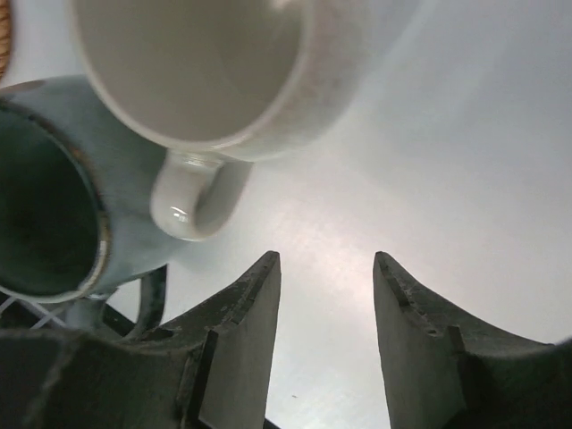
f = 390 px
To stack the grey mug at x=55, y=231 on top of the white mug at x=226, y=76, which way across the picture must the grey mug at x=55, y=231 be moved, right or left?
right
If fog creeps into the image from the bottom edge, which of the white mug at x=226, y=76 or the grey mug at x=55, y=231 is swallowed first?
the grey mug
Which way should the grey mug at x=55, y=231 slide to get farther from the centre of the photo, right or left?
left
